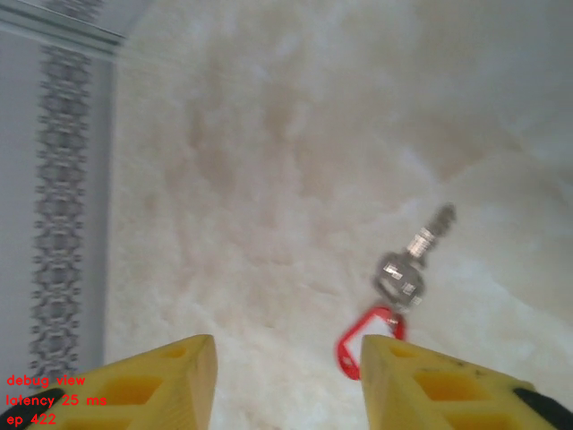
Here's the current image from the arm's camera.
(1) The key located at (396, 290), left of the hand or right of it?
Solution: In the photo, the key located at (396, 290) is found to the right of the gripper.
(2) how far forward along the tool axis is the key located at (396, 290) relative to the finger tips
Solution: Along the gripper's pointing direction, the key located at (396, 290) lies ahead of the fingertips by 6.5 cm.
